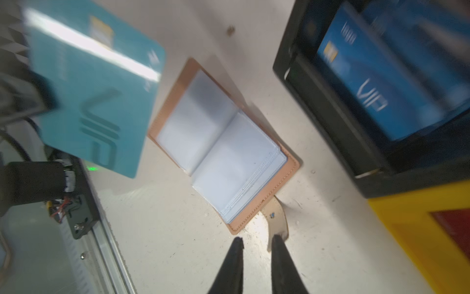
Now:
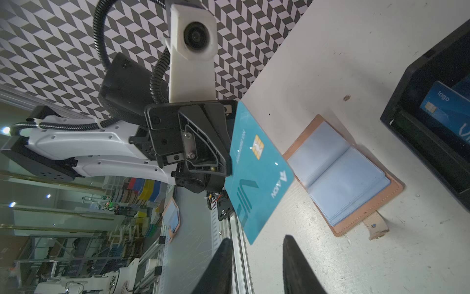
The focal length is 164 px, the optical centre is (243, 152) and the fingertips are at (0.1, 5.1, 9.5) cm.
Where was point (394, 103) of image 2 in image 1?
[289, 42]
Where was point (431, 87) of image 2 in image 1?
[334, 16]
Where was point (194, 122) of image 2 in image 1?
out of view
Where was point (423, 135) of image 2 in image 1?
[320, 95]
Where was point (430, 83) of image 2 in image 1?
[335, 8]
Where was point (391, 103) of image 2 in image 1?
[285, 42]
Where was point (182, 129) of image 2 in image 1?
out of view
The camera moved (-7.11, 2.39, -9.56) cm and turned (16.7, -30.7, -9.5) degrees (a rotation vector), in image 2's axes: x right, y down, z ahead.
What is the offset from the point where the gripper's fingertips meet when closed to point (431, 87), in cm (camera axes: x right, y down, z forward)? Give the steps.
Match in image 1: (334, 16)
Lens distortion: small
Without the rotation = (334, 16) rotated by (-16.7, 30.7, 9.5) degrees = (503, 55)
Parallax in x = 503 − 431 = 72 px
Pixels from centre = 503 − 243 = 260 px
Depth = (focal length × move right − pixels from centre × move ahead) ÷ parallax = (164 × (-7.11) − 260 × (-9.56)) ÷ 72 = (-1166.04 − (-2485.6)) ÷ 72 = 1319.56 ÷ 72 = 18.3 cm
Right of the camera ≈ 20.9 cm
Down from the camera ≈ -6.8 cm
Offset = (right, down, depth) − fingertips = (20.9, -6.8, 18.3) − (0.1, 5.1, 9.5) = (20.8, -11.9, 8.8) cm
Between the fingers? no
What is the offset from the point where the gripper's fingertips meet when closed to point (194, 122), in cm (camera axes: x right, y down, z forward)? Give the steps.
Match in image 1: out of view, so can't triangulate
Estimated depth ≈ 14.9 cm
Right of the camera ≈ -4.5 cm
Down from the camera ≈ -2.5 cm
Offset = (right, down, depth) − fingertips = (-4.5, -2.5, 14.9) − (0.1, 5.1, 9.5) = (-4.6, -7.6, 5.4) cm
Between the fingers? no
